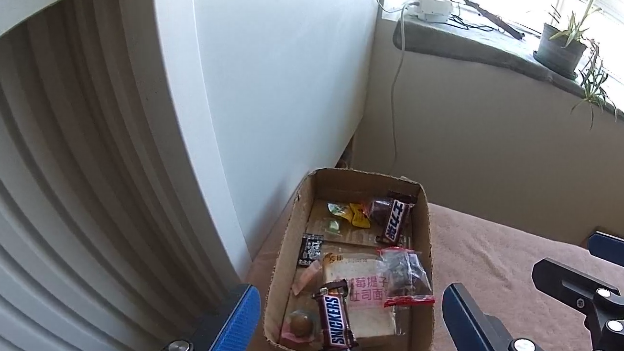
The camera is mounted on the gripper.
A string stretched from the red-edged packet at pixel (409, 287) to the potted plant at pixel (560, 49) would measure 75.0 cm.
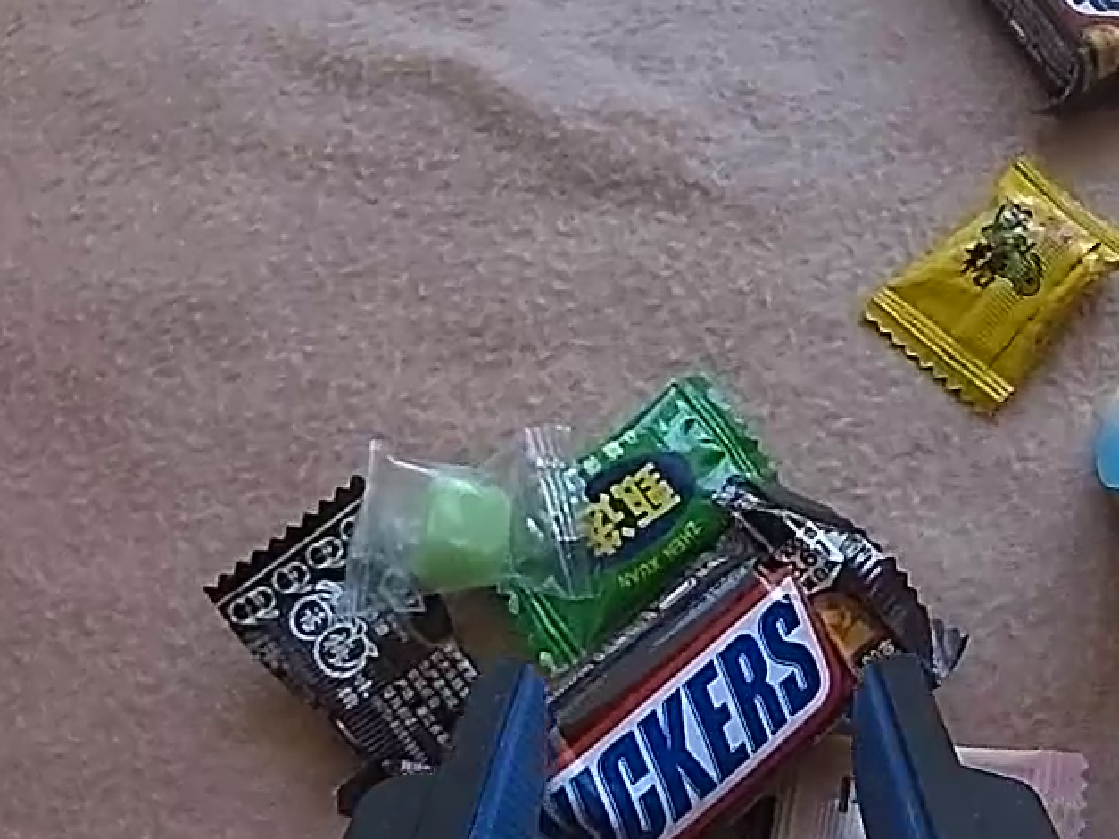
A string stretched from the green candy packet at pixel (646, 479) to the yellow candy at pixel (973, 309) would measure 6.4 cm.
